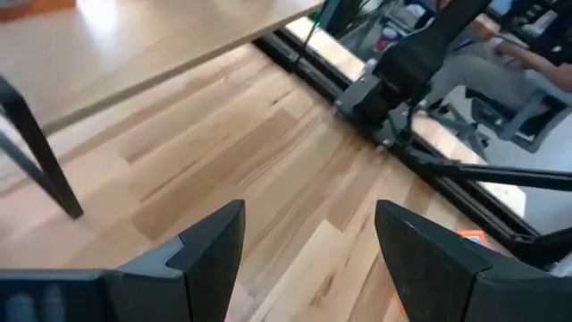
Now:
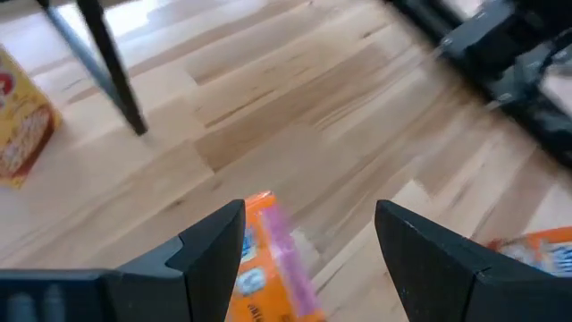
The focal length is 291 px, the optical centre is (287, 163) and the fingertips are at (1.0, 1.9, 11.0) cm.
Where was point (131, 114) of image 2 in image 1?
[65, 200]
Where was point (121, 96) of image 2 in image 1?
[54, 182]
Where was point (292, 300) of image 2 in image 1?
out of view
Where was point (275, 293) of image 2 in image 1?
out of view
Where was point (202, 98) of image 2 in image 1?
[134, 176]
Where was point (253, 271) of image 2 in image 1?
out of view
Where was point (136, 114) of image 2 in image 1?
[71, 198]
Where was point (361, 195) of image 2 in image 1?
[284, 239]
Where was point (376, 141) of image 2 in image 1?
[292, 191]
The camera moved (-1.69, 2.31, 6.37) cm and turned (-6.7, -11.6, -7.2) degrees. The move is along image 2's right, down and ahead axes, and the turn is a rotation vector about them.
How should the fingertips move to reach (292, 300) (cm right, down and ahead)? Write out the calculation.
Match in image 1: out of view, so can't triangulate
Depth by eye: about 13.6 cm
Right of the camera = (x - centre x) * depth / focal length = (292 - 287) * 13.6 / 291 = 0.2 cm
Down from the camera = (y - centre y) * depth / focal length = (300 - 163) * 13.6 / 291 = 6.4 cm
From the fingertips = (right, down, depth) - fingertips = (0.2, 6.4, 13.6) - (1.0, 1.9, 11.0) = (-0.8, 4.5, 2.6) cm
Would closing now pinch that exact spot? no
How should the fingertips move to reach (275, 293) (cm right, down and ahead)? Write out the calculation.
Match in image 1: out of view, so can't triangulate
Depth by eye: about 13.5 cm
Right of the camera = (x - centre x) * depth / focal length = (275 - 287) * 13.5 / 291 = -0.6 cm
Down from the camera = (y - centre y) * depth / focal length = (293 - 163) * 13.5 / 291 = 6.0 cm
From the fingertips = (right, down, depth) - fingertips = (-0.6, 6.0, 13.5) - (1.0, 1.9, 11.0) = (-1.6, 4.1, 2.5) cm
Would closing now pinch that exact spot? no
